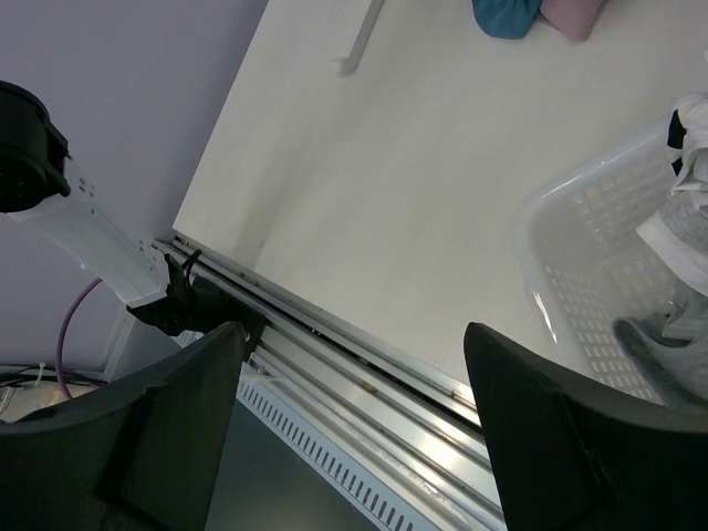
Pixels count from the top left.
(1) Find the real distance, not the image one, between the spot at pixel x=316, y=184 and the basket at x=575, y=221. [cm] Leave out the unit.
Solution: 38.1
